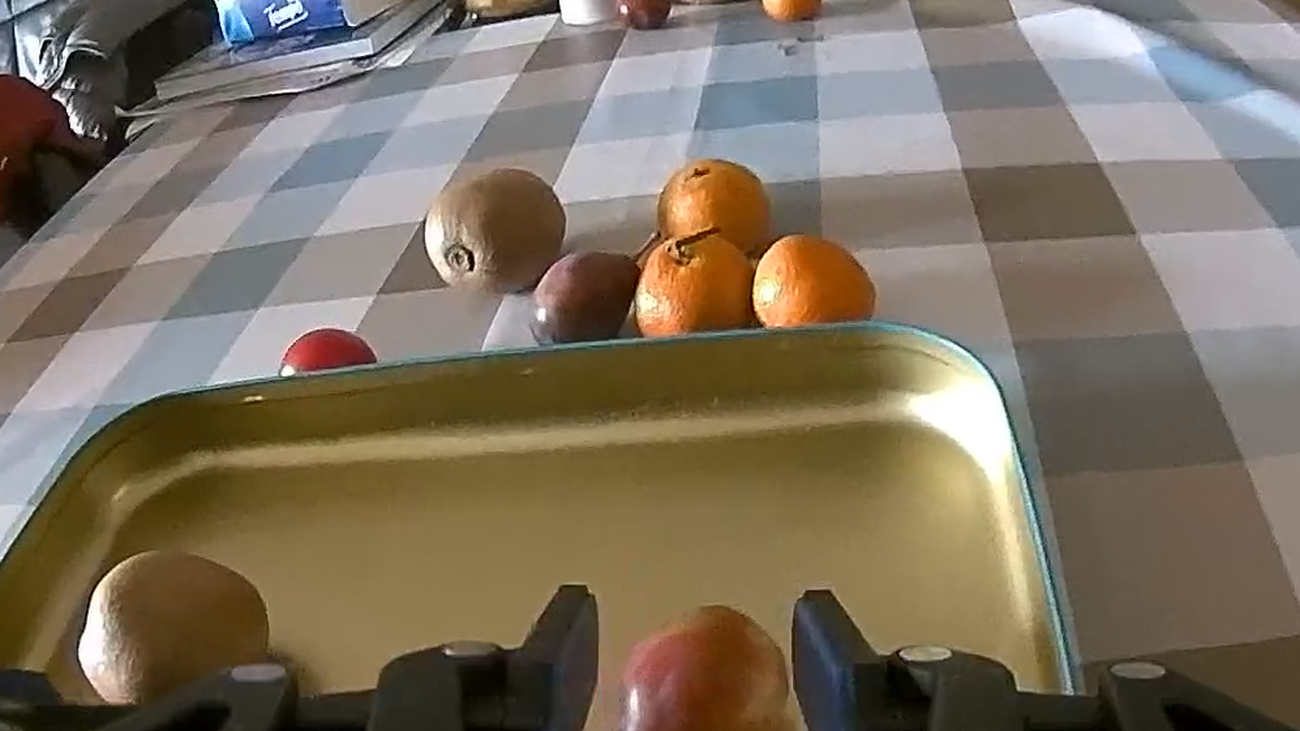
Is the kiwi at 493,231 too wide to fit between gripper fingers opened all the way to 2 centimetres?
Yes.

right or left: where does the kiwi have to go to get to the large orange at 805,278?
Right.

